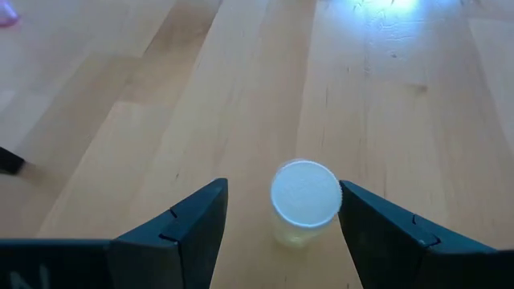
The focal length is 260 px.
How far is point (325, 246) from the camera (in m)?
0.144
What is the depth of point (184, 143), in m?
0.180
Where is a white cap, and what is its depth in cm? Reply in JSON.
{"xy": [306, 188], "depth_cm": 9.7}
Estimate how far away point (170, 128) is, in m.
0.187
